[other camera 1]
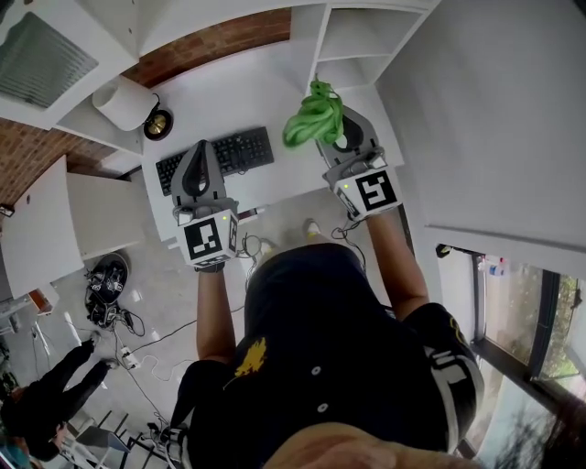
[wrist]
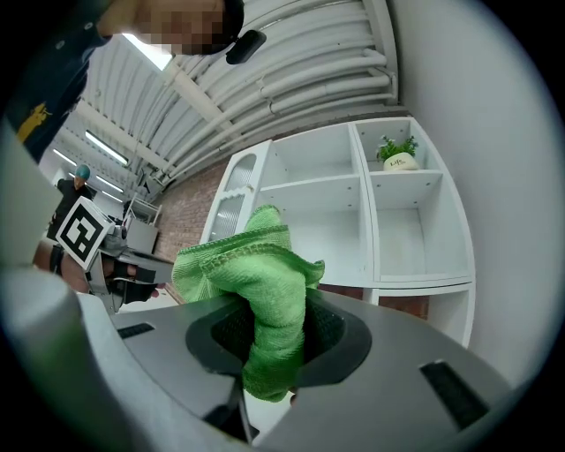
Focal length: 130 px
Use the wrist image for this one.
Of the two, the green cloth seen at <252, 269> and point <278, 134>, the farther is point <278, 134>.
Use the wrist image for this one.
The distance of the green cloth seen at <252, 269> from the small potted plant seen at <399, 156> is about 55.2 cm.
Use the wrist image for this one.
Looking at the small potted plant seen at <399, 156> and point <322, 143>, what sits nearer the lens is the small potted plant seen at <399, 156>.
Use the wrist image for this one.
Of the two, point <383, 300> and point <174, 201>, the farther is point <174, 201>.
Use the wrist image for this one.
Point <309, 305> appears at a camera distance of 6.4 cm.
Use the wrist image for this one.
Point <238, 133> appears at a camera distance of 126.4 cm.
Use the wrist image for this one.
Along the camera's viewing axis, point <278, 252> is 6.3 cm out.
